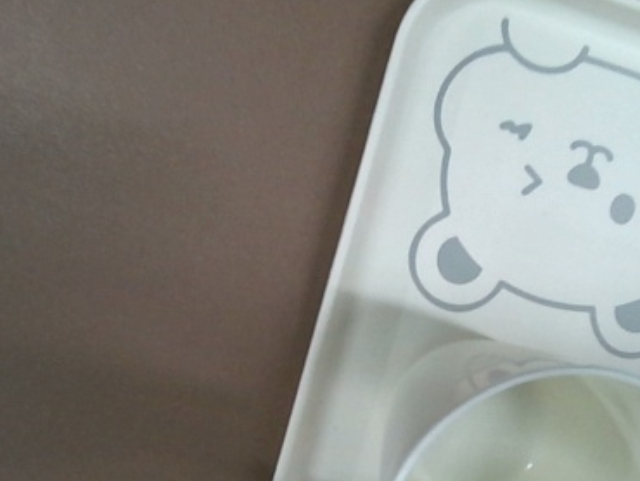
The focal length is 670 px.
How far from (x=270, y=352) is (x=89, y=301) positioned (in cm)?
5.8

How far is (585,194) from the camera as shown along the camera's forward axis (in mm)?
209

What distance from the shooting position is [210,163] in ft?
0.692

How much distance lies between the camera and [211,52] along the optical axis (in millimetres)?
210

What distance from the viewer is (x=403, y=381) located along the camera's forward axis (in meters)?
0.209

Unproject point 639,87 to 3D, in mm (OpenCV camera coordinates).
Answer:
(100, -48, 207)

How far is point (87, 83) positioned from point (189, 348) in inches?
3.34

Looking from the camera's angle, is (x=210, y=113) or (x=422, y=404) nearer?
(x=422, y=404)

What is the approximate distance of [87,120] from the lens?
8.28 inches

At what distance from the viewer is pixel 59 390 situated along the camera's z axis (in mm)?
213

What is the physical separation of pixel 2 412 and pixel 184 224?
8.2 cm

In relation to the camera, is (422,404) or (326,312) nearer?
(422,404)

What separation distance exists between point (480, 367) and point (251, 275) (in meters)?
0.076

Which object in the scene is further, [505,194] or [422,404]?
[505,194]

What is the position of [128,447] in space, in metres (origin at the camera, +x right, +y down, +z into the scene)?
(-0.061, 0.066, 0.214)

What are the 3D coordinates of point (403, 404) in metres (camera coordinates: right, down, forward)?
(0.026, 0.050, 0.199)

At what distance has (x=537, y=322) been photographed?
0.690 ft

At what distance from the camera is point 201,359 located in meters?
0.213

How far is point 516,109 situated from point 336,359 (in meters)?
0.096

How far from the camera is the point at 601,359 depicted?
0.692 ft

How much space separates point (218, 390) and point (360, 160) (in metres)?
0.085
